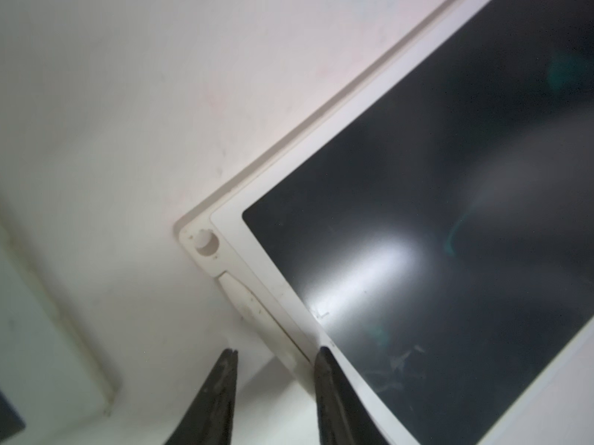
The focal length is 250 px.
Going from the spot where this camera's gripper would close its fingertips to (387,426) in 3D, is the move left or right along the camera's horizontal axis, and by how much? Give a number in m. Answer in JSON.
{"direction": "right", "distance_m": 0.045}

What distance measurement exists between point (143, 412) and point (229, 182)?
0.278 feet

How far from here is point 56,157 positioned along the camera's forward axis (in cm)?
7.4

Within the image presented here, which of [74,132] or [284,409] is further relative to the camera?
[284,409]

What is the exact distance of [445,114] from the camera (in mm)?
101

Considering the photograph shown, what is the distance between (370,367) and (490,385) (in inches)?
2.27

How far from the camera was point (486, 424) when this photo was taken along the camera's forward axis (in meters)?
0.12

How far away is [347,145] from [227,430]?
0.10 meters

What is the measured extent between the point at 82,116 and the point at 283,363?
106 millimetres

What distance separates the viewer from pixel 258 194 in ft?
0.29

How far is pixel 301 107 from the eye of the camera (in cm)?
9.0

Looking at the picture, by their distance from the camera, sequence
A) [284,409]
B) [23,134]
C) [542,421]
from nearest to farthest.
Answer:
[23,134] < [284,409] < [542,421]

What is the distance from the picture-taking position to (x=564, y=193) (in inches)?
4.55

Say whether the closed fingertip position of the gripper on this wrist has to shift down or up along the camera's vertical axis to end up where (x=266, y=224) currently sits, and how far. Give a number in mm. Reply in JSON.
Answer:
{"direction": "up", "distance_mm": 49}

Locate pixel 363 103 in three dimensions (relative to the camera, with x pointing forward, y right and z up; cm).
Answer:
(9.4, 2.4, 4.1)

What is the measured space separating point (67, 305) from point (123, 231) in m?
0.03

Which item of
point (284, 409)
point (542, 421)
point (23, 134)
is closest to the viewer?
point (23, 134)

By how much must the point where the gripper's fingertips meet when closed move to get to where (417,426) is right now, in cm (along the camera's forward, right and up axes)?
(1.5, 5.9, -3.1)

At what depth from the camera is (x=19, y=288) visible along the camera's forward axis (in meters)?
0.07

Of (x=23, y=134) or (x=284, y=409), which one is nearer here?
(x=23, y=134)

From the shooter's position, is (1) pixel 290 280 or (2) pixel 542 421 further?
(2) pixel 542 421

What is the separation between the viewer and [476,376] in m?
0.12

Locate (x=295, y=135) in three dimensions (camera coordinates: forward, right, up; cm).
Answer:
(9.0, -0.1, 2.9)

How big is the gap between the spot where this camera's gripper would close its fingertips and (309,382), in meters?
0.02

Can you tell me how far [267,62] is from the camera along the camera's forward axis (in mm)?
86

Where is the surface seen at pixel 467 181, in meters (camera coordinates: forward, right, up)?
(0.105, 0.067, 0.015)

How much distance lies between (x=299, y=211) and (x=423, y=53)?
0.240 ft
